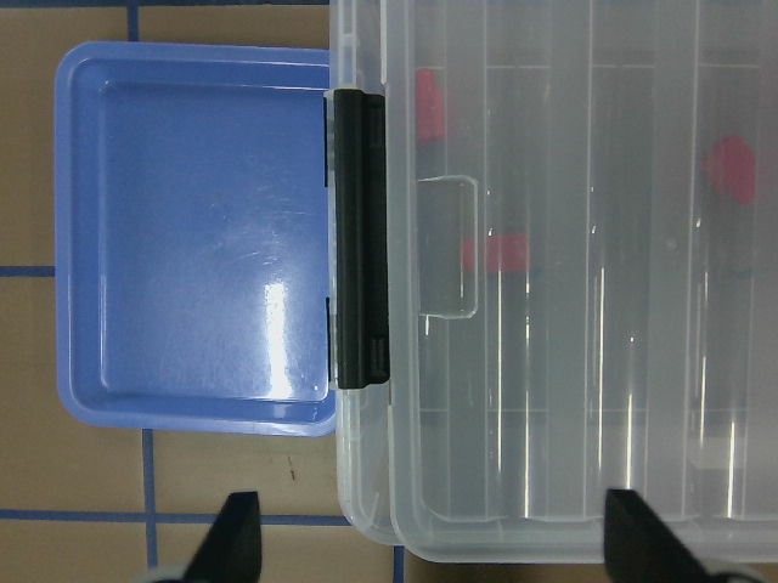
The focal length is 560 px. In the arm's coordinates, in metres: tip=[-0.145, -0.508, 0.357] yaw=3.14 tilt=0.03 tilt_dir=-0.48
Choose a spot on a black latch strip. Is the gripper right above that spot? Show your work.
Black latch strip: pixel (360, 136)
Where the gripper would land: (415, 321)
Gap right in the picture ≈ -0.034 m
Gap up in the picture ≈ 0.133 m
Picture right, in the arm's axes = (cos(yaw), sin(yaw)) = (cos(3.14), sin(3.14)) = (-1.000, 0.002)
Picture up, in the arm's axes = (-sin(yaw), cos(yaw)) = (-0.002, -1.000)
Move = gap right × picture right + gap up × picture up = -0.034 × (-1.000, 0.002) + 0.133 × (-0.002, -1.000) = (0.034, -0.133) m
Target = tip + move = (-0.145, -0.508) + (0.034, -0.133) = (-0.111, -0.641) m
Length of the move = √(0.034² + (-0.133)²) = 0.137 m
Lined up (within 0.02 m)? 0.137 ≥ 0.02, so no
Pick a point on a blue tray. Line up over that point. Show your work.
Blue tray: pixel (192, 288)
Where the gripper would land: (415, 321)
Gap right in the picture ≈ -0.203 m
Gap up in the picture ≈ 0.031 m
Picture right, in the arm's axes = (cos(yaw), sin(yaw)) = (cos(3.14), sin(3.14)) = (-1.000, 0.002)
Picture up, in the arm's axes = (-sin(yaw), cos(yaw)) = (-0.002, -1.000)
Move = gap right × picture right + gap up × picture up = -0.203 × (-1.000, 0.002) + 0.031 × (-0.002, -1.000) = (0.203, -0.031) m
Target = tip + move = (-0.145, -0.508) + (0.203, -0.031) = (0.058, -0.539) m
Length of the move = √(0.203² + (-0.031)²) = 0.205 m
Lined up before moving (within 0.02 m)? 0.205 ≥ 0.02, so no
